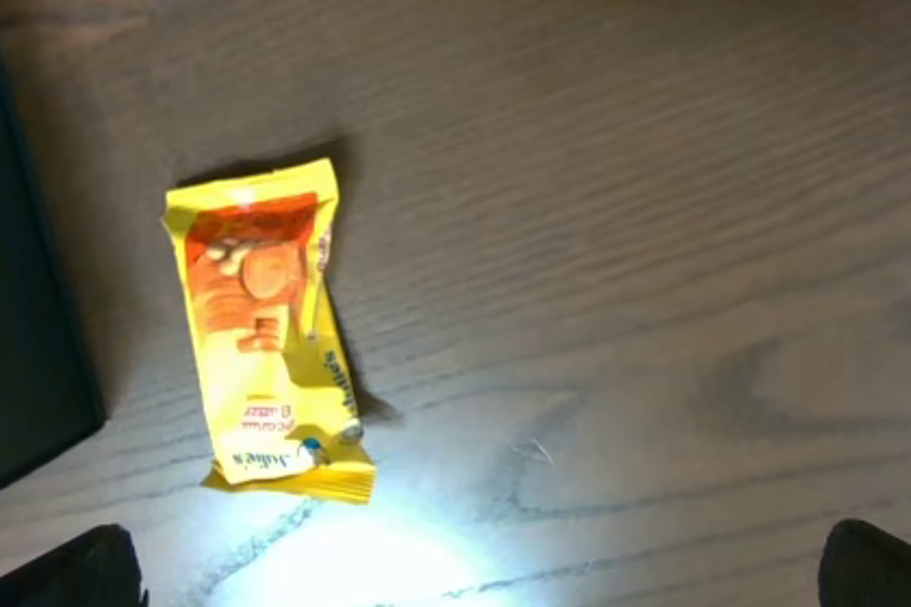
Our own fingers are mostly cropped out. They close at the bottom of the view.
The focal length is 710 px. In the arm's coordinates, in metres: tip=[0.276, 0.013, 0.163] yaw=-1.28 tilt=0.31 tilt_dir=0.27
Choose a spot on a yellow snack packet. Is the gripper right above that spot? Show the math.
Yellow snack packet: at (246, 224)
Going straight down, the gripper lands at: (468, 356)
Gap right in the picture ≈ -0.077 m
Gap up in the picture ≈ 0.049 m
Picture right, in the arm's axes = (cos(yaw), sin(yaw)) = (cos(-1.28), sin(-1.28)) = (0.287, -0.958)
Picture up, in the arm's axes = (-sin(yaw), cos(yaw)) = (0.958, 0.287)
Move = gap right × picture right + gap up × picture up = -0.077 × (0.287, -0.958) + 0.049 × (0.958, 0.287) = (0.025, 0.088) m
Goal = tip + move = (0.276, 0.013) + (0.025, 0.088) = (0.301, 0.101) m
Distance to move = √(0.025² + 0.088²) = 0.091 m
Lined up (within 0.02 m)? 0.091 ≥ 0.02, so no
